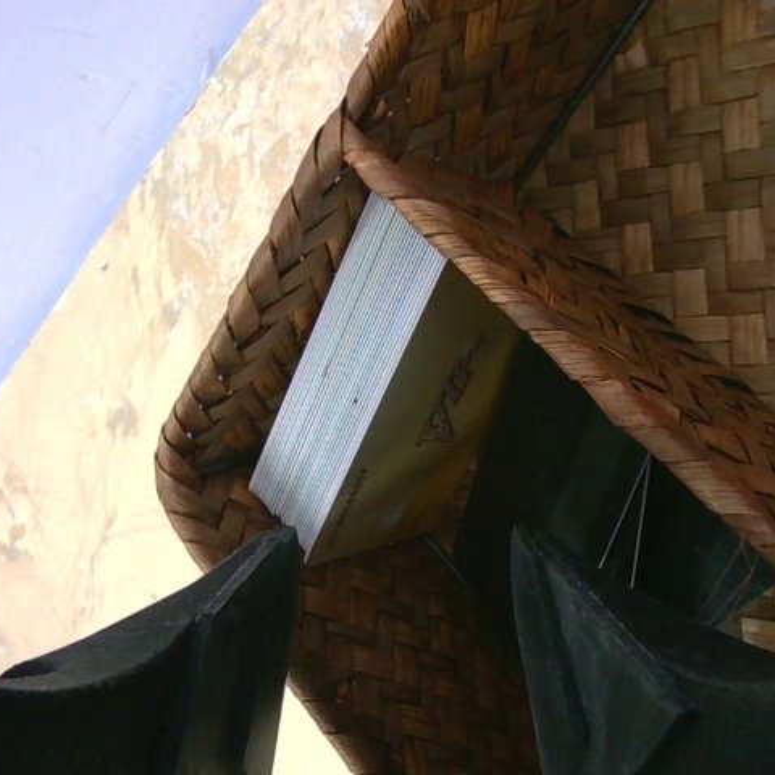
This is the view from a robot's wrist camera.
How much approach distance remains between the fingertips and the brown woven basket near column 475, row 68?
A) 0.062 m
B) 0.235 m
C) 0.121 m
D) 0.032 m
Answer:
A
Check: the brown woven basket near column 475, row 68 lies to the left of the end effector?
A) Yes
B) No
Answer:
B
